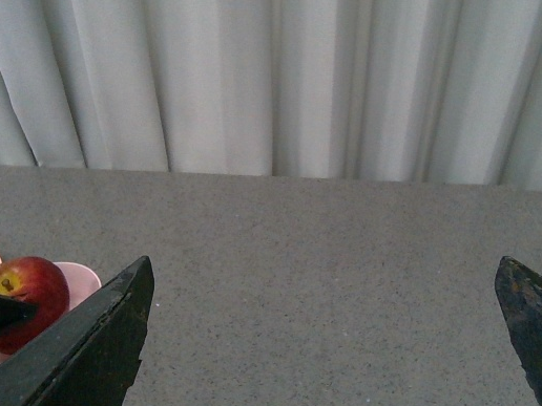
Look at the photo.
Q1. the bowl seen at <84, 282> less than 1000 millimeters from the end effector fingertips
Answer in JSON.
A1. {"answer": true}

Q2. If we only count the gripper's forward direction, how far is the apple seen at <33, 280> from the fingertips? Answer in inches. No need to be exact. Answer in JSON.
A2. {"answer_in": 8}

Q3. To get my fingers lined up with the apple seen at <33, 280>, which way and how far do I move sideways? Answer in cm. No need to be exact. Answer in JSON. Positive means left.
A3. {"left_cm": 23}

